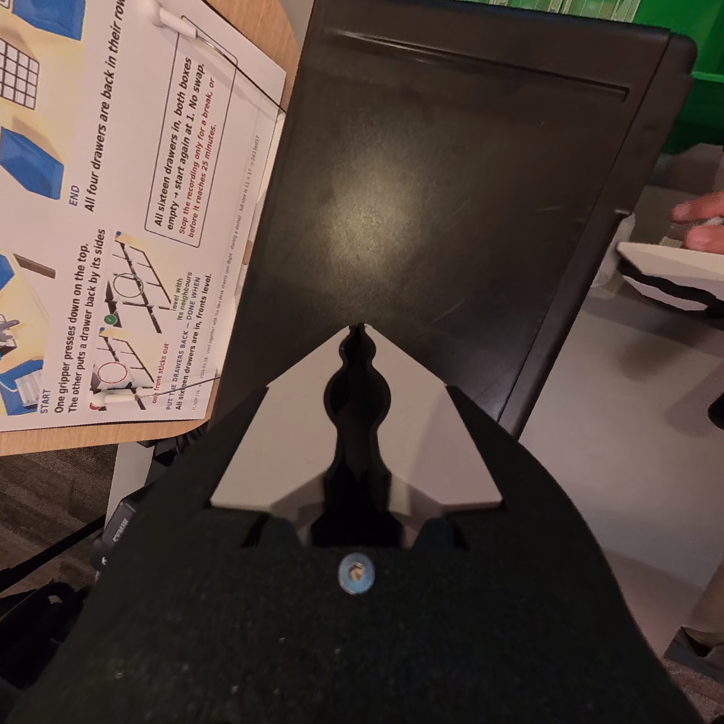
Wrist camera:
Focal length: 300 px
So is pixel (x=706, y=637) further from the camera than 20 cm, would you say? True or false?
True.
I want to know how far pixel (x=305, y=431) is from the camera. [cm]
About 8.1 cm.
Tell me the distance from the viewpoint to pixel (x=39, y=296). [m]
About 0.179 m.
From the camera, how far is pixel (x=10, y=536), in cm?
About 151.2 cm.
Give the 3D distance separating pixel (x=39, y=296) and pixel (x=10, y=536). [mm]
About 2244 mm.
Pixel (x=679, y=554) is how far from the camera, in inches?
About 13.0 in.
